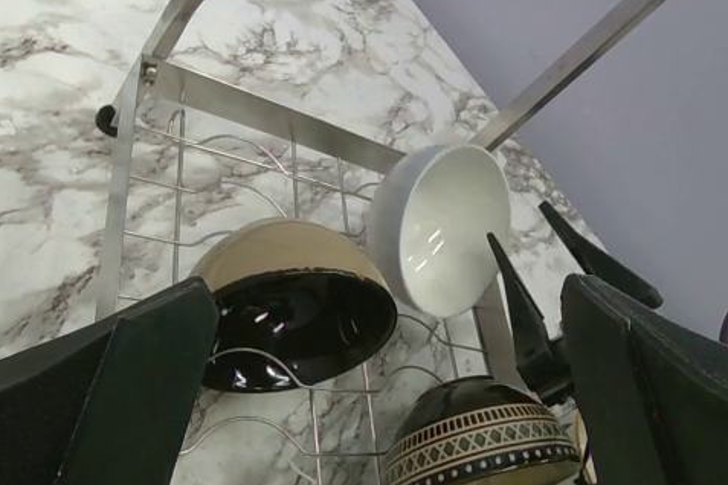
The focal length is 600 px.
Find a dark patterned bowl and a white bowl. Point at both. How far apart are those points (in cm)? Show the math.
Dark patterned bowl: at (479, 446), depth ≈ 29.7 cm
White bowl: at (435, 206), depth ≈ 41.9 cm
Gap across the image ≈ 12.2 cm
Depth gap = 41.9 − 29.7 = 12.2 cm
Straight-line distance = √(gap across the image² + depth gap²) = √(12.2² + 12.2²) = 17.3 cm
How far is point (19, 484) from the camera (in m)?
0.075
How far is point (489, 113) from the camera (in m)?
0.805
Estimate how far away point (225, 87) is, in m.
0.386
